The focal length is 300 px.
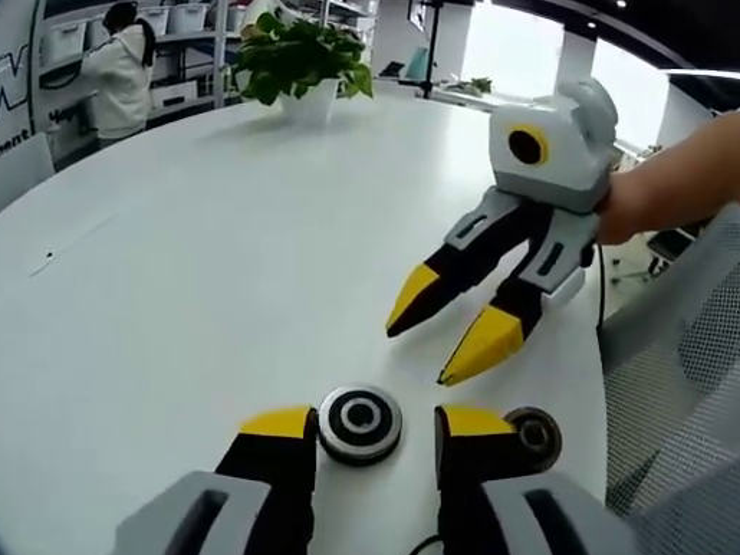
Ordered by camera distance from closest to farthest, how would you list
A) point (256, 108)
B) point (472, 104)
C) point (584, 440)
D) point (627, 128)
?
point (584, 440) → point (256, 108) → point (472, 104) → point (627, 128)

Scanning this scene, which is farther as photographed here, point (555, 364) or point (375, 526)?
point (555, 364)

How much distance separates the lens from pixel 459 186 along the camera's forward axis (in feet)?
1.441

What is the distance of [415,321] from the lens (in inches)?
7.32

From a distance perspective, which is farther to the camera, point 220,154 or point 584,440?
point 220,154

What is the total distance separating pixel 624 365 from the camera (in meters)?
0.186

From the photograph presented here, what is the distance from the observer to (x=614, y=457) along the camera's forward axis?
0.142m

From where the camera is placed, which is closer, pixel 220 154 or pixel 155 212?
pixel 155 212

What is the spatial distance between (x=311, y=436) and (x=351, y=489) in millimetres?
63

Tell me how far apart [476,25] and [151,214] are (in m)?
5.815

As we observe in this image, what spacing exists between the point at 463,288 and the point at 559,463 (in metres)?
0.135

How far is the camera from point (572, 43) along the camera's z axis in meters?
3.125

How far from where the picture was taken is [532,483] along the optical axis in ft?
0.175

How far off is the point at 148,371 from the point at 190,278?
0.097 metres

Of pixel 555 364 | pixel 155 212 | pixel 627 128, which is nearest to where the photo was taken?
pixel 555 364

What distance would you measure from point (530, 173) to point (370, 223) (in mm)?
191

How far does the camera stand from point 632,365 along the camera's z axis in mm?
178

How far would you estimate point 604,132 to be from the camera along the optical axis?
124 mm

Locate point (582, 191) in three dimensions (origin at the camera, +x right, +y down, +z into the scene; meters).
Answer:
(0.121, -0.049, 0.138)

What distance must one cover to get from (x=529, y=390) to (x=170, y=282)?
0.294 metres

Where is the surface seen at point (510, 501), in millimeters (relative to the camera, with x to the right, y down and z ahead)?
(30, 50, 49)

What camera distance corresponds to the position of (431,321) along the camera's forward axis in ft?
0.723

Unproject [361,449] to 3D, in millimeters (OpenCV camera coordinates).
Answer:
(-5, 81, 127)
